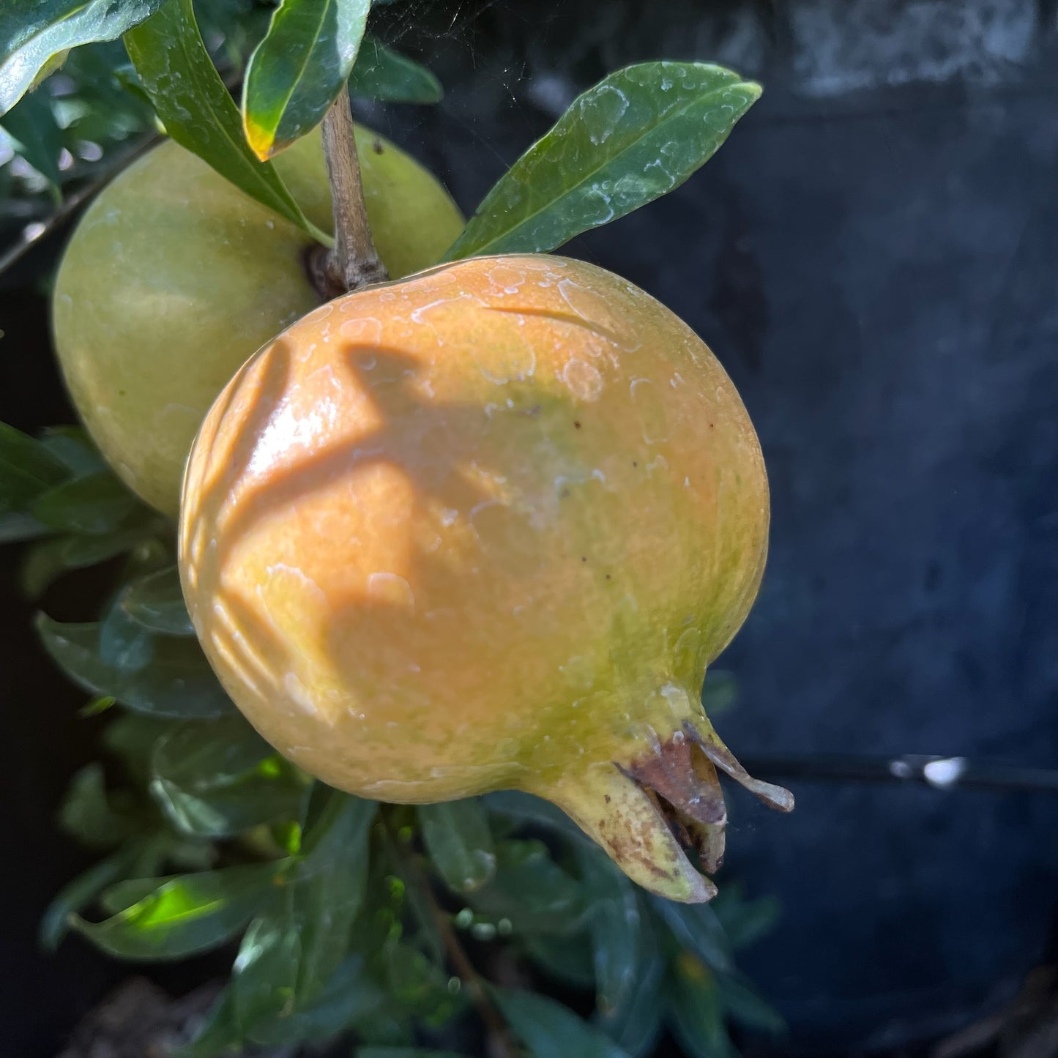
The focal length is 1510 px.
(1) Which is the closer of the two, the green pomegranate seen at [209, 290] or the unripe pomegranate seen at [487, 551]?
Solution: The unripe pomegranate
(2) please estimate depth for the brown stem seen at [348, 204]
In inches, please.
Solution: 9.5 inches
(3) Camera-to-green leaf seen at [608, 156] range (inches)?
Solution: 9.5 inches
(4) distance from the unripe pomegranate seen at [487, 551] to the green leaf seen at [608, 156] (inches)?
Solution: 3.1 inches
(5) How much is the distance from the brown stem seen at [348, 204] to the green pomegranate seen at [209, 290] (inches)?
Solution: 1.2 inches
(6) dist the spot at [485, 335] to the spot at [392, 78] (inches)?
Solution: 4.1 inches
